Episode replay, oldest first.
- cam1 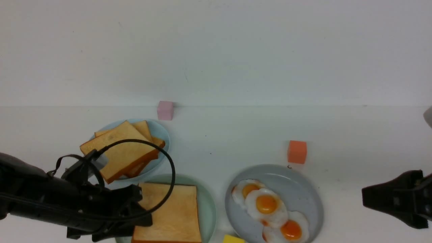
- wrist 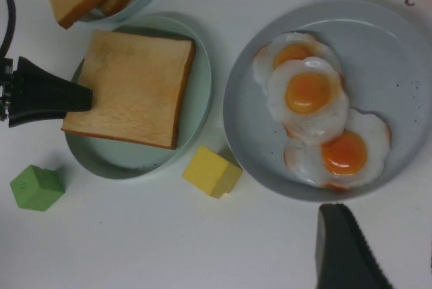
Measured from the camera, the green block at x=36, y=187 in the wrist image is forty-two centimetres away.
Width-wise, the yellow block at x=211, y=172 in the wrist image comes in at five centimetres.
